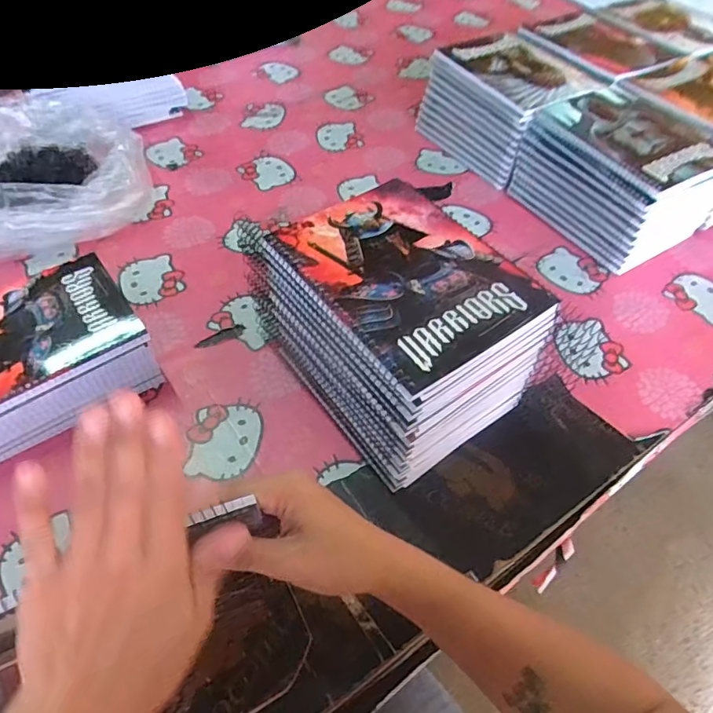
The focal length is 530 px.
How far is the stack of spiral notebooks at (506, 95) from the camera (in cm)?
77.8
